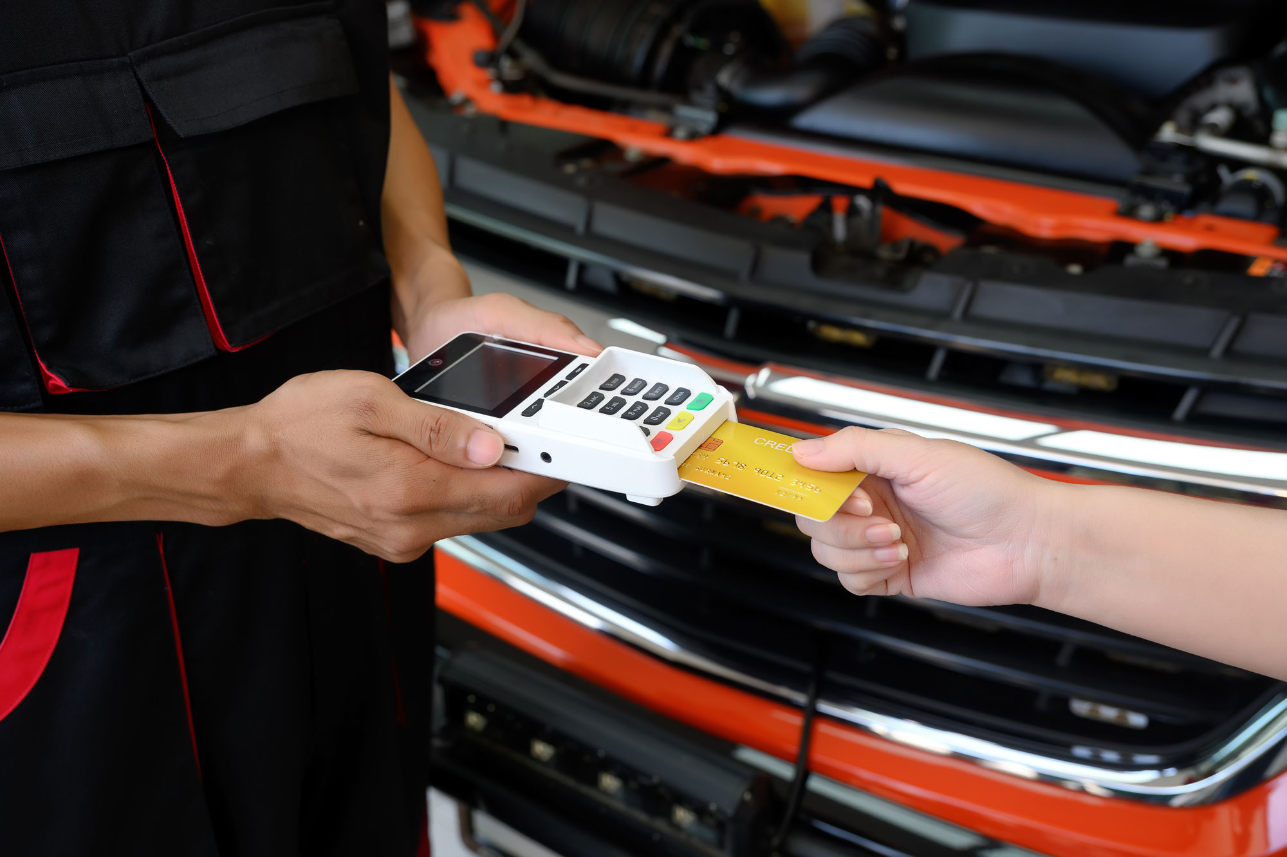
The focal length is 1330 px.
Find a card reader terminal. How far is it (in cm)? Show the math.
Pixel: (579, 408)
Edges: (404, 372), (733, 421)
Apparent span = √((733 − 404)² + (421 − 372)²) = 333 px
Actual span ≈ 16.4 cm
Depth = focal length × actual span ÷ apparent span = 1330 × 16.4 ÷ 333 = 65.5 cm
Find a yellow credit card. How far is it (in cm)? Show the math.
Pixel: (766, 472)
Edges: (694, 451), (847, 497)
Apparent span = √((847 − 694)² + (497 − 451)²) = 160 px
Actual span ≈ 7.5 cm
Depth = focal length × actual span ÷ apparent span = 1330 × 7.5 ÷ 160 = 62.3 cm
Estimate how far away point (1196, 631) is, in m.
0.640
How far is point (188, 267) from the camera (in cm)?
65.7
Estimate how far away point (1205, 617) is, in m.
0.638
